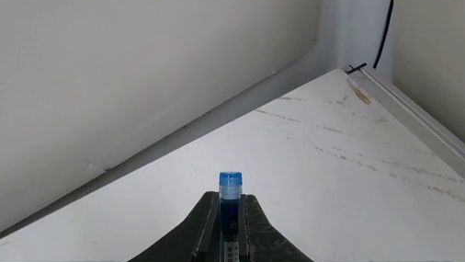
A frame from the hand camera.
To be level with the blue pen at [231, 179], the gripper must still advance 8 mm.
